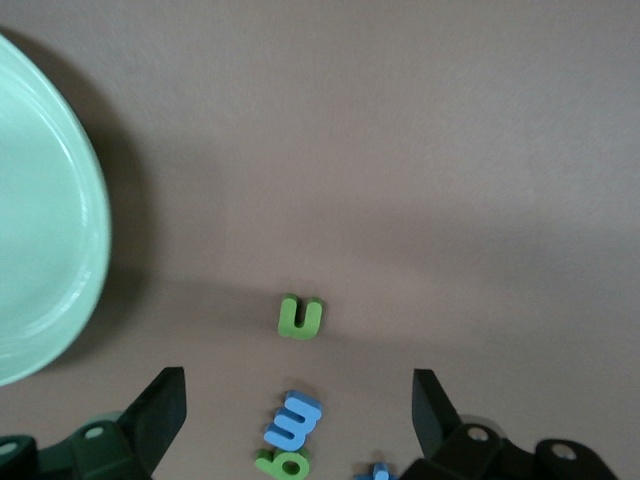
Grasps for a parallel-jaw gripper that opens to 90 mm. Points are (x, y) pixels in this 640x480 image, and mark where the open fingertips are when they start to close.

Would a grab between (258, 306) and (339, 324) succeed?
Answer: Yes

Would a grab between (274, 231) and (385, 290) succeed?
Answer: No

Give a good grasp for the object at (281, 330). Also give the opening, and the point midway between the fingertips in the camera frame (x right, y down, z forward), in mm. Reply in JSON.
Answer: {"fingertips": [[262, 312], [337, 318]], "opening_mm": 44, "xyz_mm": [-13, 41, 225]}

